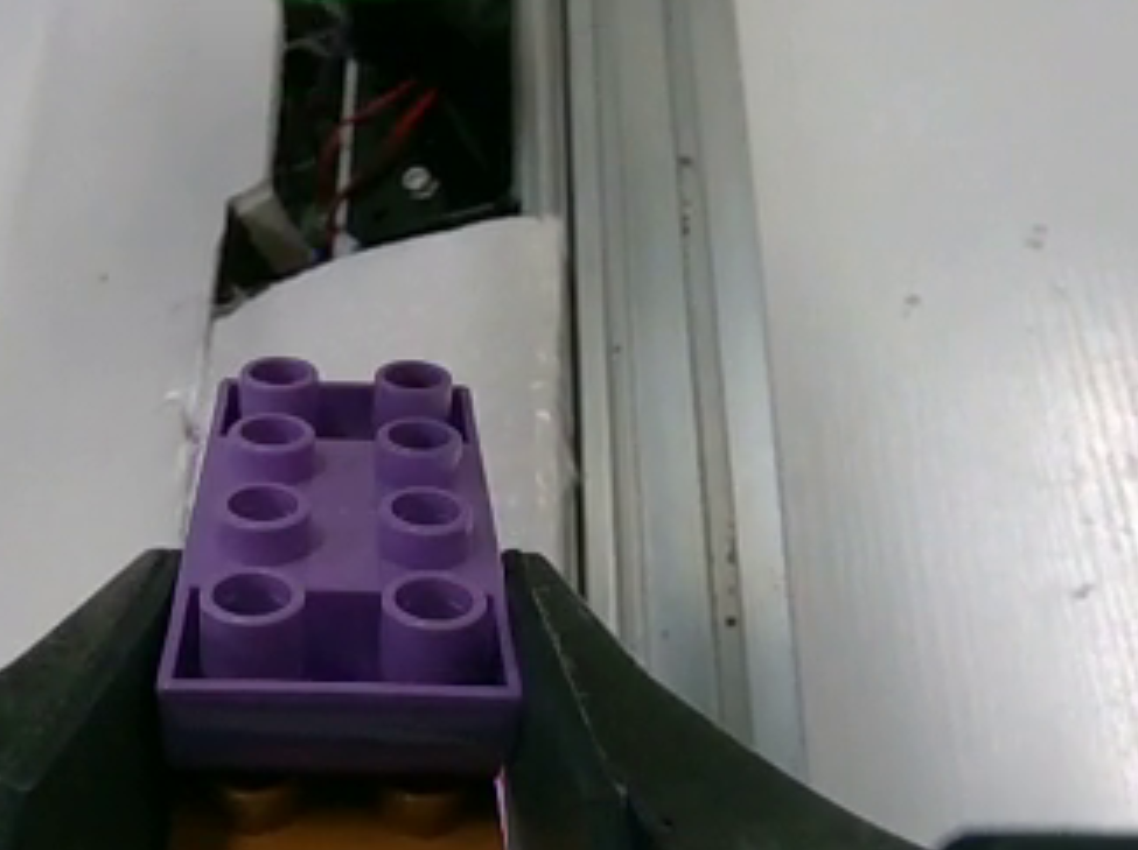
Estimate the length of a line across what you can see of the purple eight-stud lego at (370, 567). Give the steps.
Actual size ≈ 3.1 cm
Edge pixels: (183, 562), (502, 571)
Apparent size = √((502 - 183)² + (571 - 562)²) = 319 px
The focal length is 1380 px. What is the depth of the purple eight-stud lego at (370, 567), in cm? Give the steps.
Depth = focal length × actual size / apparent size = 1380 × 3.1 / 319 = 13.4 cm
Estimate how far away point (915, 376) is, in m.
0.411
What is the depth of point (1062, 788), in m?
0.342
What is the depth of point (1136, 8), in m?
0.435
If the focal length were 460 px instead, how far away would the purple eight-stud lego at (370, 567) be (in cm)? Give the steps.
Depth = focal length × actual size / apparent size = 460 × 3.1 / 319 = 4.5 cm
